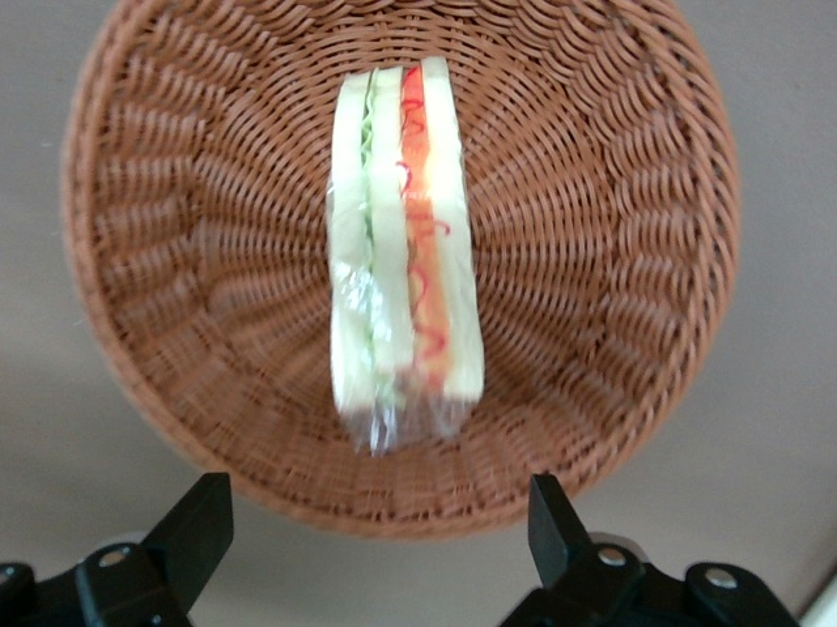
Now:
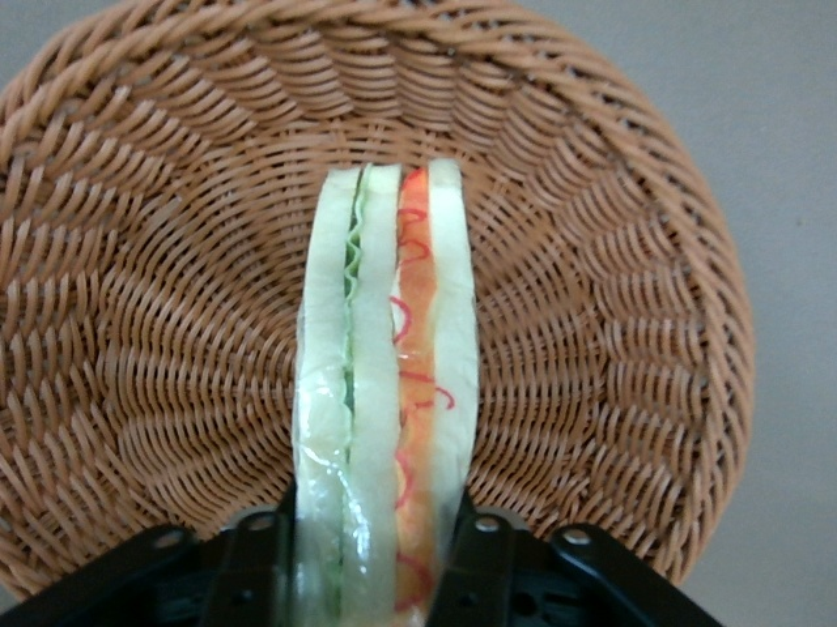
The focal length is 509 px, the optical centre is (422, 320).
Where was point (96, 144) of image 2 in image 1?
[191, 38]
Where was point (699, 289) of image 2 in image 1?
[688, 128]
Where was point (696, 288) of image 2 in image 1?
[686, 127]
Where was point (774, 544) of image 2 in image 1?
[778, 395]
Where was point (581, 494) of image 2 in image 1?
[598, 341]
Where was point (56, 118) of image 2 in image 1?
[164, 13]
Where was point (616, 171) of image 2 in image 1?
[615, 30]
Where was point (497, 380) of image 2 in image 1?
[521, 237]
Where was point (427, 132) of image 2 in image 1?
[455, 19]
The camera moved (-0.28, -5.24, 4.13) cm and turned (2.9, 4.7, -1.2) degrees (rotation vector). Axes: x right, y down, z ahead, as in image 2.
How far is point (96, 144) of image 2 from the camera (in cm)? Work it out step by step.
Match in image 1: (191, 38)
Lens distortion: small
Corrected for the turn = (191, 38) rotated by (-2.9, -4.7, 1.2) degrees = (152, 55)
Parallax in y = 55 - 144 = -89 px
Pixels from centre = 55 - 320 = -265 px
Depth = (focal length * move down - pixels from centre * move ahead) / parallax = (509 * (-5.24) - (-265) * 4.13) / (-89) = (-2667.16 - (-1094.45)) / (-89) = -1572.71 / (-89) = 17.7 cm
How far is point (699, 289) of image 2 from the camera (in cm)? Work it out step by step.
Match in image 1: (688, 128)
Lens distortion: small
Corrected for the turn = (688, 128) rotated by (-2.9, -4.7, 1.2) degrees = (636, 168)
Parallax in y = 168 - 289 = -121 px
Pixels from centre = 168 - 320 = -152 px
Depth = (focal length * move down - pixels from centre * move ahead) / parallax = (509 * (-5.24) - (-152) * 4.13) / (-121) = (-2667.16 - (-627.76)) / (-121) = -2039.4 / (-121) = 16.9 cm
